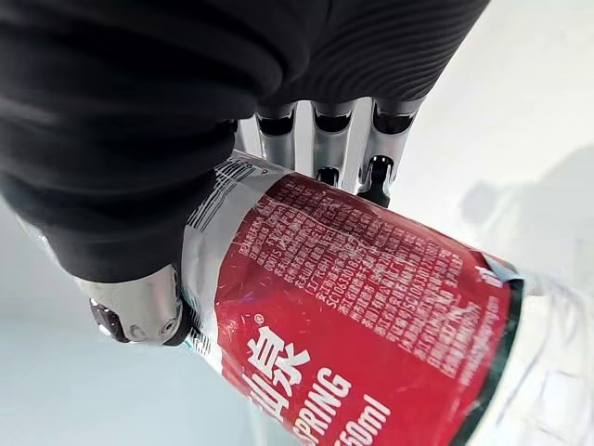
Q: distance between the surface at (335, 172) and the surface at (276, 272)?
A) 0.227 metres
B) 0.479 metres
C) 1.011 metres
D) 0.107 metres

D

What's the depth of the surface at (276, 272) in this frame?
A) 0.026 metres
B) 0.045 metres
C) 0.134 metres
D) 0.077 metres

D

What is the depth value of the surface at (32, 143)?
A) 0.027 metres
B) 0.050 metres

B

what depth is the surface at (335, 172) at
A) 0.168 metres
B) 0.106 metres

A

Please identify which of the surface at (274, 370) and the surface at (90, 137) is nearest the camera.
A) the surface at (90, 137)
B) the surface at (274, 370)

A

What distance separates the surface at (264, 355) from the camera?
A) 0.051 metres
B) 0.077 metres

B

